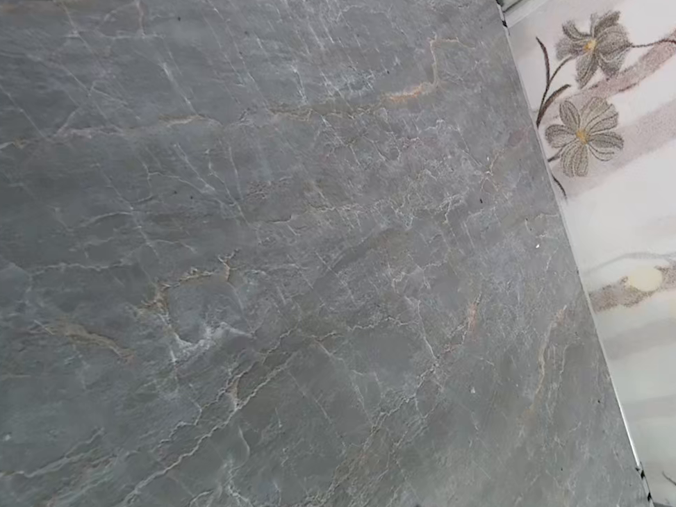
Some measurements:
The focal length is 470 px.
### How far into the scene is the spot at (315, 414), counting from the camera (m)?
Close to 0.243 m.

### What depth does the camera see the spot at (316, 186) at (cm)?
The depth is 29.0 cm.

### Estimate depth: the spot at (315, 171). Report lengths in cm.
The depth is 29.4 cm.

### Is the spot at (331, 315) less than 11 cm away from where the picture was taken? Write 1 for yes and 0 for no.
0

